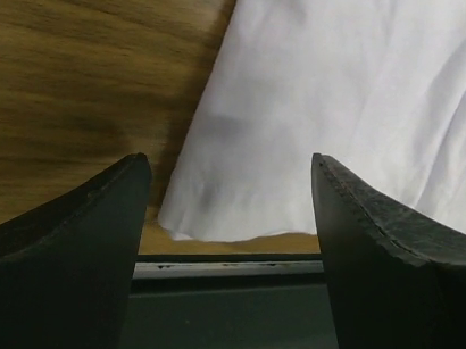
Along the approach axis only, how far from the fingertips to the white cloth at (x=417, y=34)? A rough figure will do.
6 centimetres
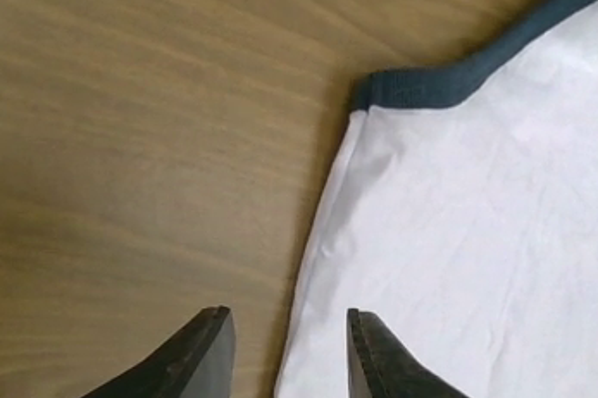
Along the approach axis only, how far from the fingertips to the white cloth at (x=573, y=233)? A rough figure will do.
15 centimetres
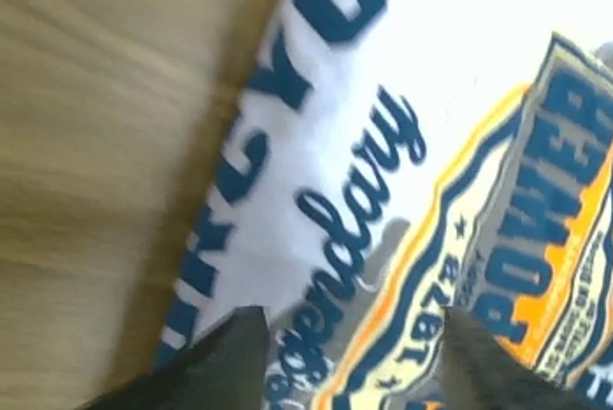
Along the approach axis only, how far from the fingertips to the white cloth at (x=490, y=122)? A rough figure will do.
8 centimetres
